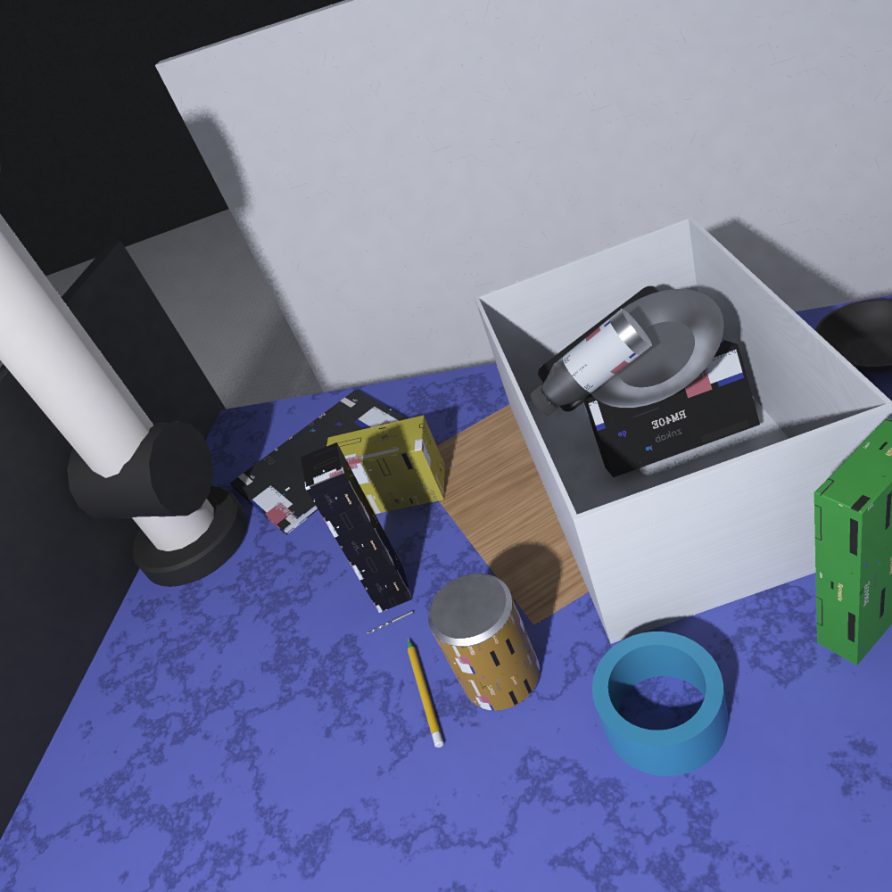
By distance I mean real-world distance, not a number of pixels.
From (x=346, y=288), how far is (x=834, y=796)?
1.137 meters

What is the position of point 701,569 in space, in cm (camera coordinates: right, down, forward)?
(22.0, 10.6, 69.5)

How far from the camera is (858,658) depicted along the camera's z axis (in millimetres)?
648

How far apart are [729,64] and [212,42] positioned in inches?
127.24

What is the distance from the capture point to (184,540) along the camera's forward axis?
967 mm

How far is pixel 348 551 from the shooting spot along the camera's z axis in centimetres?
78.7

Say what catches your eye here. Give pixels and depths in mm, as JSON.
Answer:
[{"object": "pen", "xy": [425, 696], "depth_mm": 747}, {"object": "box", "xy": [855, 549], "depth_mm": 565}]

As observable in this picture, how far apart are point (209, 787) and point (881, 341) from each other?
852mm

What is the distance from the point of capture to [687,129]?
1.202 metres

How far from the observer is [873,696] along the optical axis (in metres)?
0.632

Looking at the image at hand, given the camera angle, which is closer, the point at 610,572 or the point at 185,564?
the point at 610,572

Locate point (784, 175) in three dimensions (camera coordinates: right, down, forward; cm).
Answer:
(51.5, -41.2, 122.9)

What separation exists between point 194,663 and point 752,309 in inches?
27.38

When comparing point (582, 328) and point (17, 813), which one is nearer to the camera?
point (17, 813)

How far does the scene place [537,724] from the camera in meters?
0.701

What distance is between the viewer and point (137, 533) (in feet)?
3.347

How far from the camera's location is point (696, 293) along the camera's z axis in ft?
2.692

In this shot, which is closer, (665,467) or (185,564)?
(665,467)
